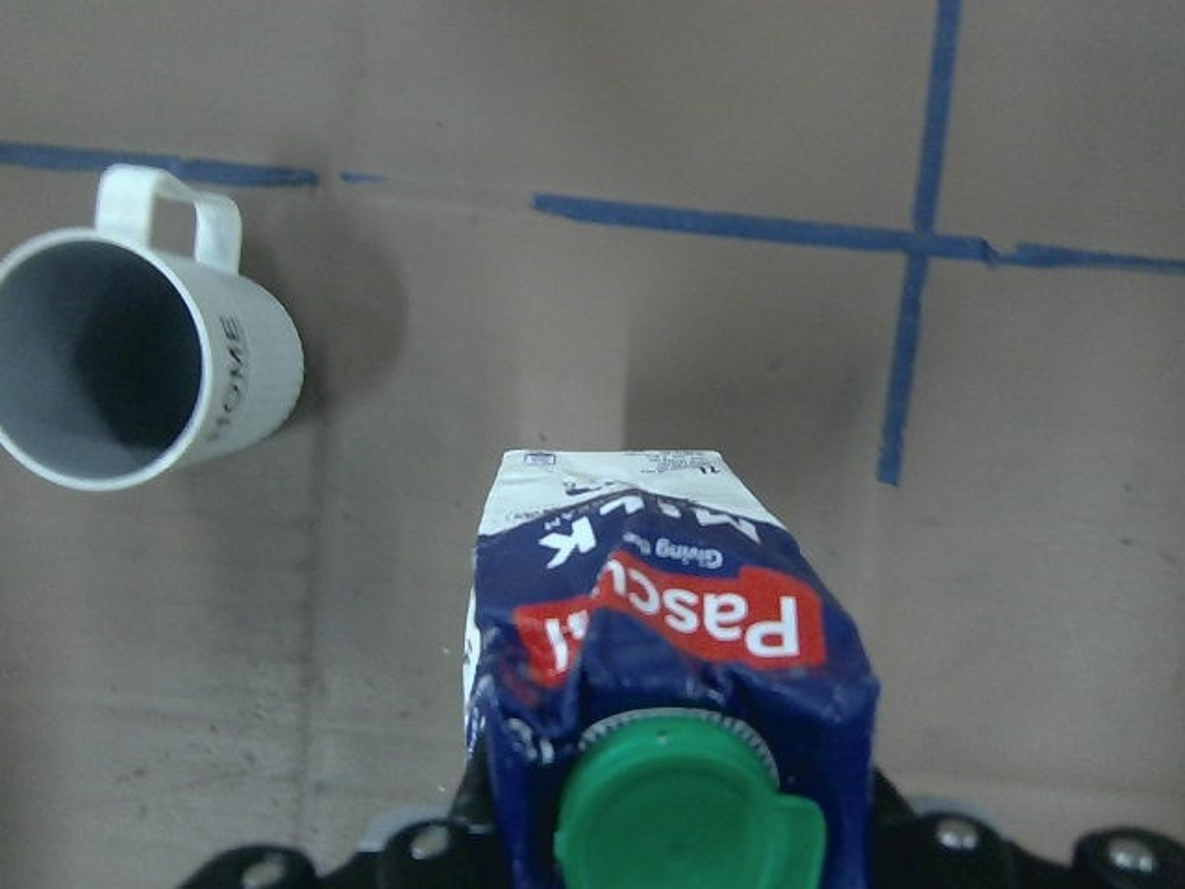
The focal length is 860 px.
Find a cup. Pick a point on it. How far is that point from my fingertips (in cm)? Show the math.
Where the fingertips would meet: pixel (661, 760), depth ~ 16.0 cm
Cup: pixel (150, 362), depth ~ 36.2 cm
Ahead = object depth - fingertip depth = 36.2 - 16.0 = 20.2 cm
Right of the fingertips ~ -20.3 cm
Down from the fingertips ~ -9.3 cm
Total distance = sqrt(ahead**2 + right**2 + down**2) = sqrt(20.2**2 + (-20.3)**2 + (-9.3)**2) = 30.1 cm
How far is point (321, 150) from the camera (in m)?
0.362
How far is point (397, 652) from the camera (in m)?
0.385
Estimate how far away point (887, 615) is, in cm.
38.3
